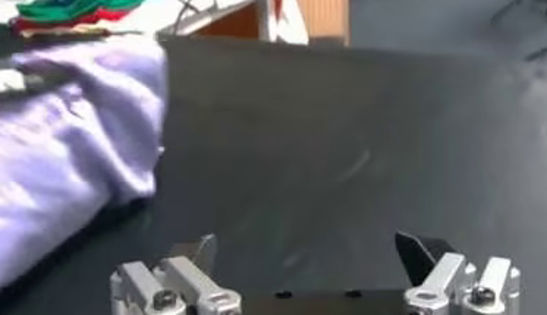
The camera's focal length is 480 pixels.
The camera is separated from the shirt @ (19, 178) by 30 centimeters.
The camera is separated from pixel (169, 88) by 62 centimeters.
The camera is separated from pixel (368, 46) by 292 centimeters.
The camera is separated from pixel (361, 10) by 356 centimeters.
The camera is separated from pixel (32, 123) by 31 centimeters.
